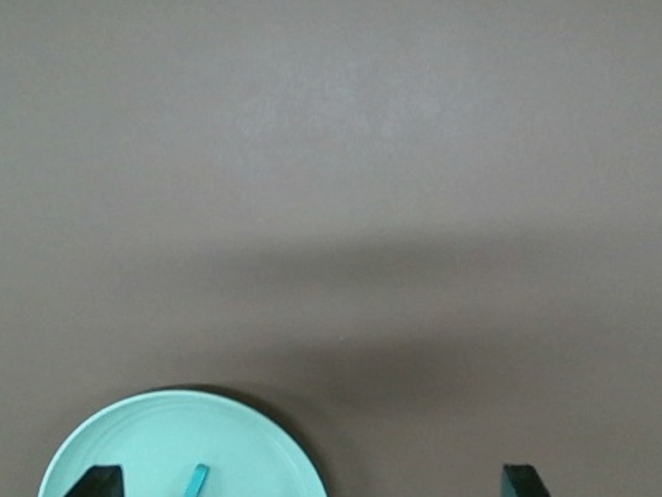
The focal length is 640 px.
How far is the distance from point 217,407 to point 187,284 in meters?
0.084

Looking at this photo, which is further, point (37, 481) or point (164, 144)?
point (37, 481)

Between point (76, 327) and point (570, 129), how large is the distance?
355 mm

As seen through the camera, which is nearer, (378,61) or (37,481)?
(378,61)

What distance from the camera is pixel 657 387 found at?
424 millimetres

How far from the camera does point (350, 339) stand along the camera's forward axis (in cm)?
43.2

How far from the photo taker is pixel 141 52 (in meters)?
0.416

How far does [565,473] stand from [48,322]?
36.8 cm

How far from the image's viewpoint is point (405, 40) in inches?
15.98

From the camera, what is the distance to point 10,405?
1.482ft

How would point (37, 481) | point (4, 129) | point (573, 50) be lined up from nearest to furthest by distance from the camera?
point (573, 50)
point (4, 129)
point (37, 481)

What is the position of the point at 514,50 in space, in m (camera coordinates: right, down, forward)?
(0.117, -0.127, 0.403)

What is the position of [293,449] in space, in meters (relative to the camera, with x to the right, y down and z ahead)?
(-0.025, 0.131, 0.422)

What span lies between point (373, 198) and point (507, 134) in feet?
0.316

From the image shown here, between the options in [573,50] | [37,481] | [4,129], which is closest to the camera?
[573,50]

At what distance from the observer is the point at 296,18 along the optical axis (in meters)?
0.408

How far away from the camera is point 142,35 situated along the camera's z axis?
1.361 ft

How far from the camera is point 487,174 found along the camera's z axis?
0.413 meters

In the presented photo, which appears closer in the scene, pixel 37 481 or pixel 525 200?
pixel 525 200

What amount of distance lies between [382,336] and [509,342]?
0.280ft

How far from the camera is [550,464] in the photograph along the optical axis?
1.428 ft

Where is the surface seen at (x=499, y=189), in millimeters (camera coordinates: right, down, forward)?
(110, -39, 414)

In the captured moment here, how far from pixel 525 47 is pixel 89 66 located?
0.927 feet
